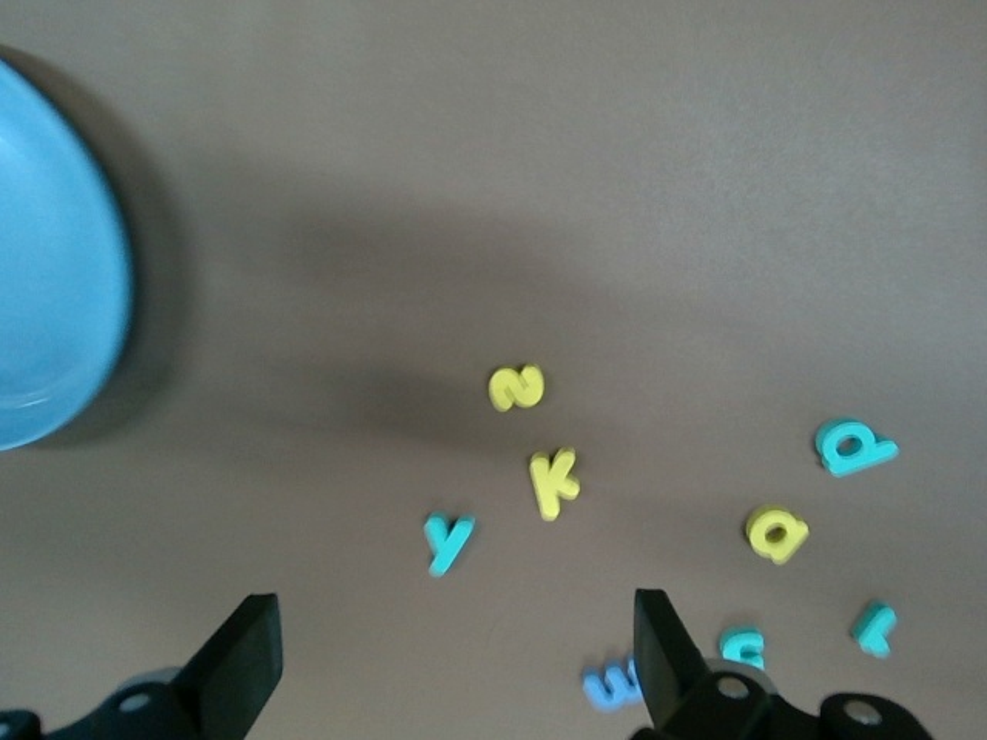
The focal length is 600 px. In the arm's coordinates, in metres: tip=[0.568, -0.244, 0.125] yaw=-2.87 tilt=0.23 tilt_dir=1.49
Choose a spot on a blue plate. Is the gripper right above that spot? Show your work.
Blue plate: pixel (67, 285)
Where the gripper would land: (499, 419)
Error right in the image ≈ -0.210 m
Error up in the image ≈ 0.068 m
Image right, in the arm's axes = (cos(yaw), sin(yaw)) = (cos(-2.87), sin(-2.87)) = (-0.963, -0.268)
Image up, in the arm's axes = (-sin(yaw), cos(yaw)) = (0.268, -0.963)
Move = error right × image right + error up × image up = -0.210 × (-0.963, -0.268) + 0.068 × (0.268, -0.963) = (0.220, -0.009) m
New position = tip + move = (0.568, -0.244) + (0.220, -0.009) = (0.788, -0.253) m
Length of the move = √(0.220² + (-0.009)²) = 0.220 m
Lined up (within 0.02 m)? 0.220 ≥ 0.02, so no
